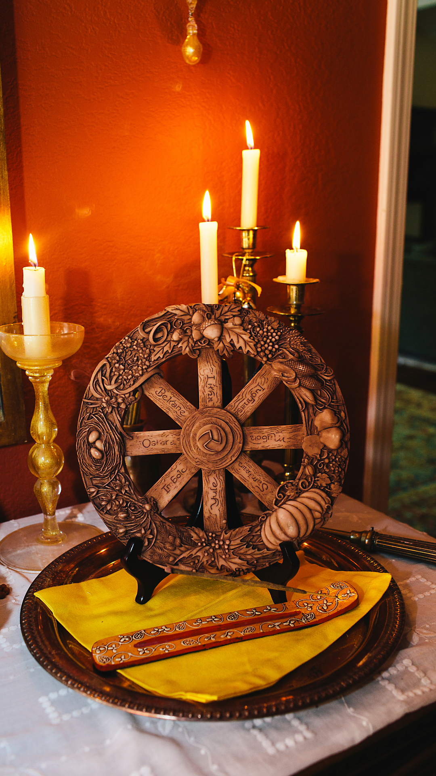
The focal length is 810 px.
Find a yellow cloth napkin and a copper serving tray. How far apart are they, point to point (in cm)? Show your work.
Yellow cloth napkin: at (206, 599), depth ≈ 83.7 cm
Copper serving tray: at (263, 702), depth ≈ 69.8 cm
Difference in the image plane ≈ 7.3 cm
Depth difference = 83.7 - 69.8 = 13.9 cm
Straight-line distance = √(difference in the image plane² + depth difference²) = √(7.3² + 13.9²) = 15.7 cm
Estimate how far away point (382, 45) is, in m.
1.225
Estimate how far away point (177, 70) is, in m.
1.047
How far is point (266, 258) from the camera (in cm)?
116.0
